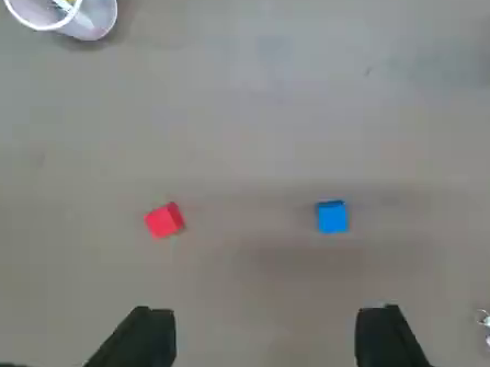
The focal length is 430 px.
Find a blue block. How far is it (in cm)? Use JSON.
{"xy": [331, 216], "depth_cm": 55.3}
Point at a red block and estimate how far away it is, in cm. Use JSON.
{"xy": [163, 220], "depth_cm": 55.6}
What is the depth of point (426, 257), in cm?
59.4
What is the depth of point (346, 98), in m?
0.562
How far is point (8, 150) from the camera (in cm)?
58.2
